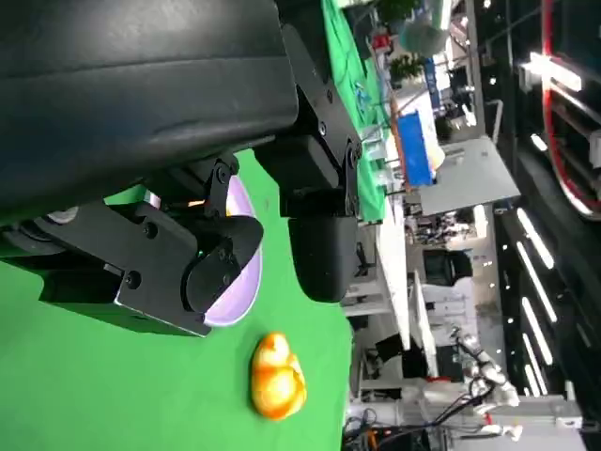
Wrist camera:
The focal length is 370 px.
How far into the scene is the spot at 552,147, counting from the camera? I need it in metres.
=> 4.62
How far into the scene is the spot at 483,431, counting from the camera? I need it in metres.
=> 2.37
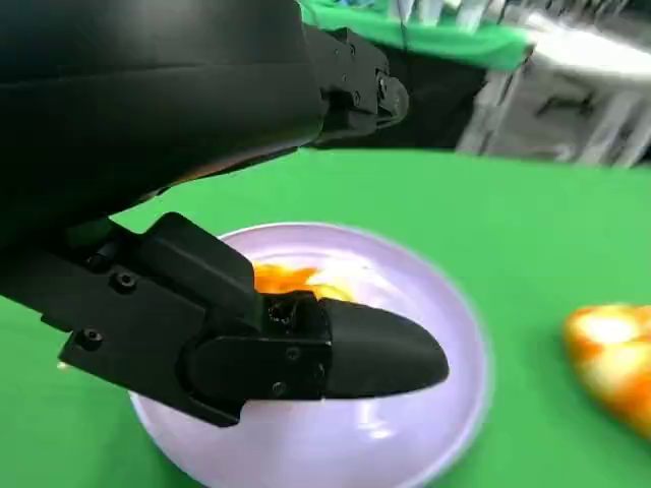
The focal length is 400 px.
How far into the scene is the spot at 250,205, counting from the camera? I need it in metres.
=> 0.36
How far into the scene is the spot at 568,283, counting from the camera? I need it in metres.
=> 0.34
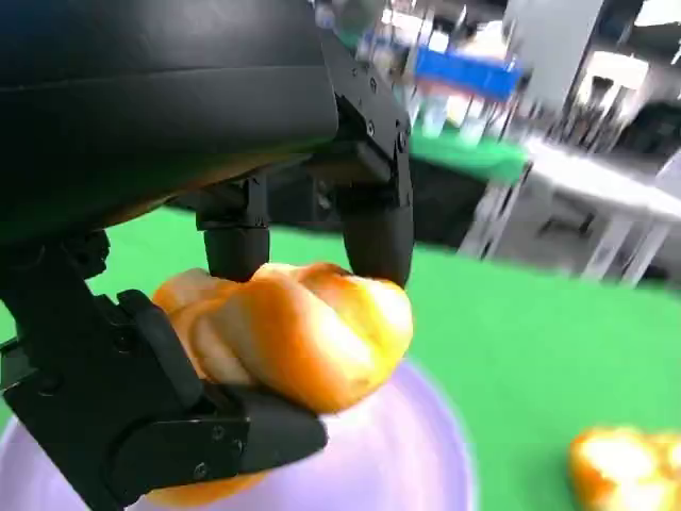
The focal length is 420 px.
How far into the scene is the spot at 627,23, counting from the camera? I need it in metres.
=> 3.78
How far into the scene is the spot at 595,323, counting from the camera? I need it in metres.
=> 0.43
